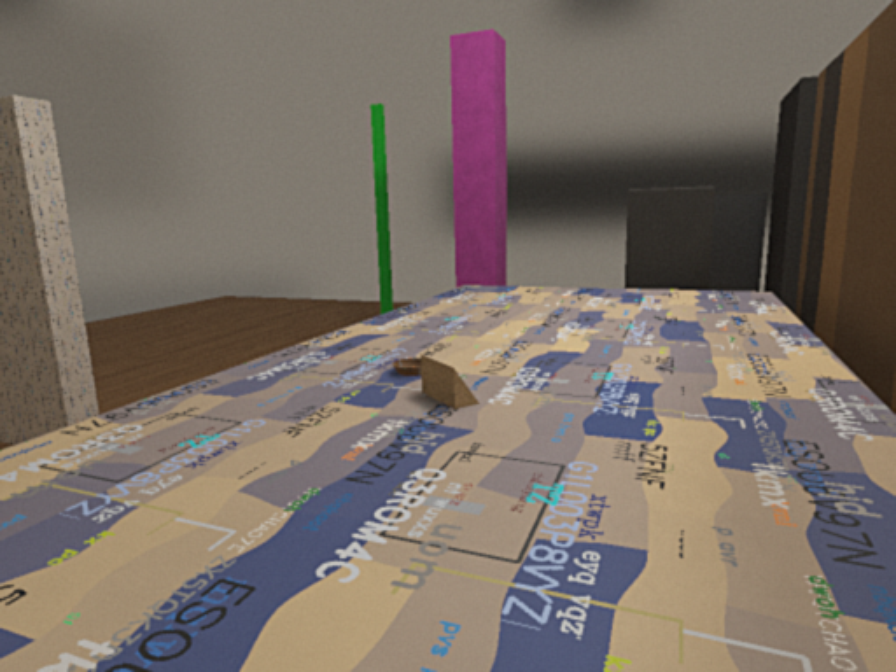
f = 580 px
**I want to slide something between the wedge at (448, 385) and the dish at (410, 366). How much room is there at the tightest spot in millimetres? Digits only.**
60

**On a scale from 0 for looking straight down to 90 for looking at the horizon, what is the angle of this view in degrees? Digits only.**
78

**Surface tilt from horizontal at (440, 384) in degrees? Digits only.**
90

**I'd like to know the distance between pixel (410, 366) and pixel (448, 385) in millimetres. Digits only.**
175

